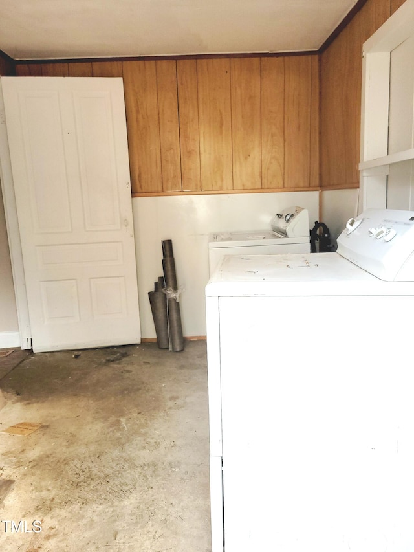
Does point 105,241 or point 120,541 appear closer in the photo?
point 120,541

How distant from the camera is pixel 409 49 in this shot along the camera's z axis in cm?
177

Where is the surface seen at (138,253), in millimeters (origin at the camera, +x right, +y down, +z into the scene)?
(-564, -187, 3291)

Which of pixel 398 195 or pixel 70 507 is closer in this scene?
pixel 70 507

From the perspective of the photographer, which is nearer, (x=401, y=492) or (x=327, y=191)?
(x=401, y=492)

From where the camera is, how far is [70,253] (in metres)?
3.13

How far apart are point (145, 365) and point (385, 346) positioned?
2.10 m

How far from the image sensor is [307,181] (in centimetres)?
322

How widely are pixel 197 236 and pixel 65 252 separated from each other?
105 cm

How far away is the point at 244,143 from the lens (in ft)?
10.4

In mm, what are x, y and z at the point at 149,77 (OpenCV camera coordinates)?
(-446, -1524, 3066)

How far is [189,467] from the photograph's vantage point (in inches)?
69.4

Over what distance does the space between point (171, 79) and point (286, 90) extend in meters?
0.89

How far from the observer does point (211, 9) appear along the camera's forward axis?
91.3 inches

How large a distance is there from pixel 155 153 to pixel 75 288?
1257 mm

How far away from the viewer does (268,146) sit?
3.17m

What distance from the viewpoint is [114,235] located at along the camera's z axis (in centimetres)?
314

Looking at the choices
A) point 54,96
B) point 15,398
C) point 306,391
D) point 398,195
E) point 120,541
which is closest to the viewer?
point 306,391

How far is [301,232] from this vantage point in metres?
2.52

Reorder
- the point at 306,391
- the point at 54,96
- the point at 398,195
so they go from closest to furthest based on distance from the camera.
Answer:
the point at 306,391 → the point at 398,195 → the point at 54,96

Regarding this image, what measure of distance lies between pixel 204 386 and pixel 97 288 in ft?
4.06

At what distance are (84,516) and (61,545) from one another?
0.44 feet

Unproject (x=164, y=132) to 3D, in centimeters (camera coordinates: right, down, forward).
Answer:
(-33, -113, 314)
